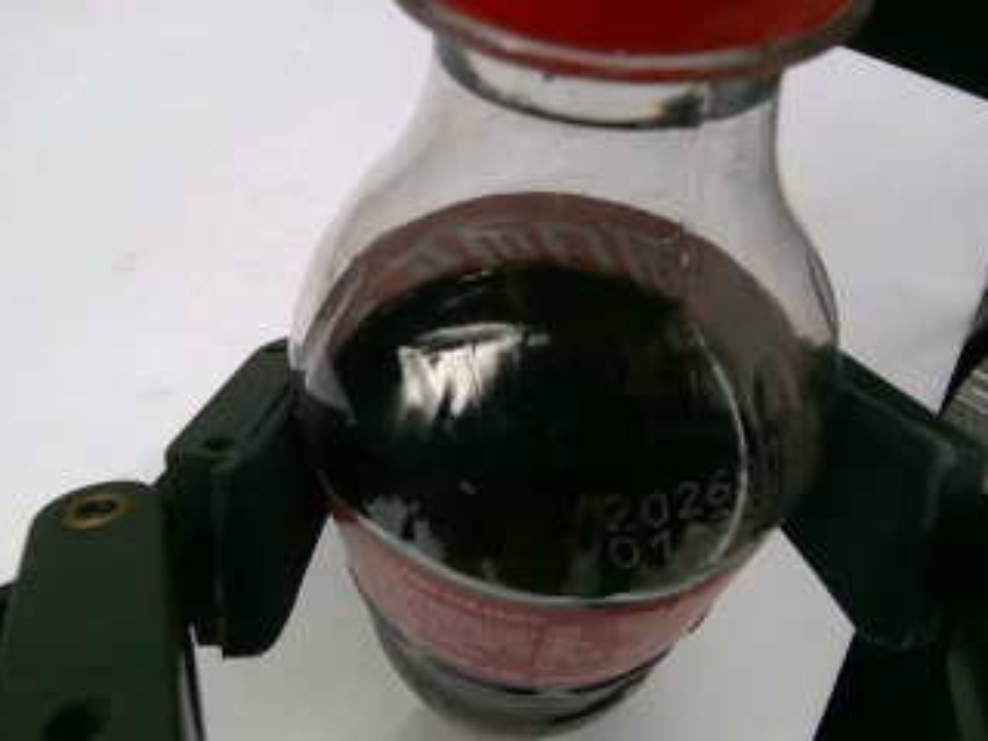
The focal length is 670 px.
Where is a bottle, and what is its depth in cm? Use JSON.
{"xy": [563, 353], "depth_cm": 6.5}
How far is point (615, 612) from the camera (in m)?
0.074
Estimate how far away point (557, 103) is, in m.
0.054
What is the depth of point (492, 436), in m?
0.067
